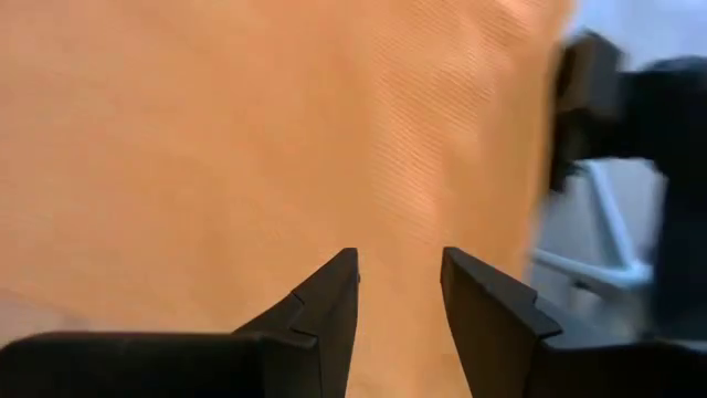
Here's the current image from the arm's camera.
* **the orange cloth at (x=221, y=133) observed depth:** 181 millimetres
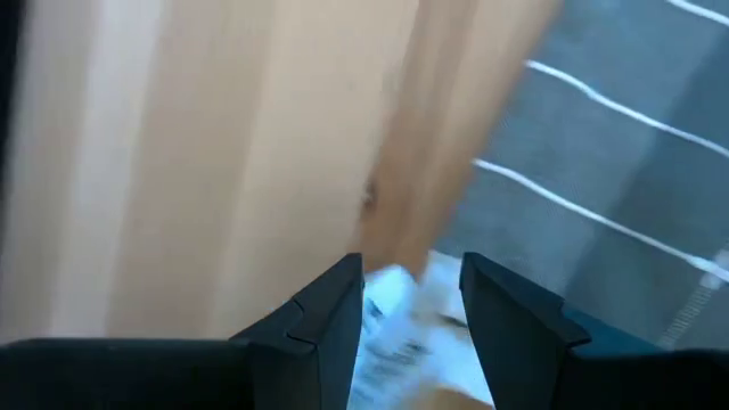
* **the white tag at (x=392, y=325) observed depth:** 122 millimetres
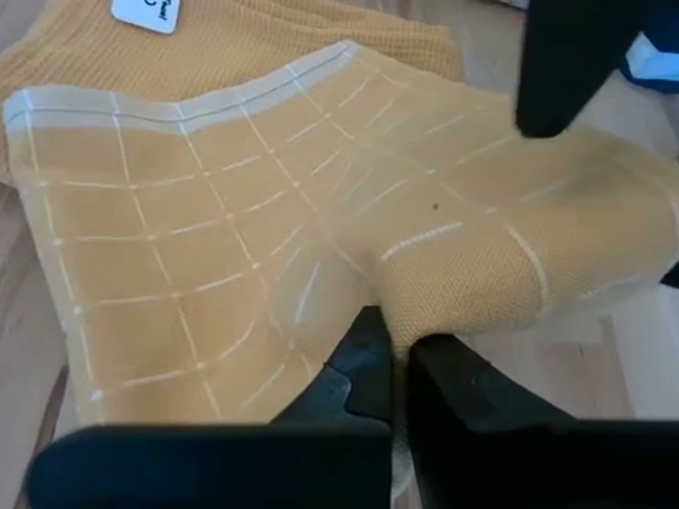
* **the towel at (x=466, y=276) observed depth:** 93 millimetres
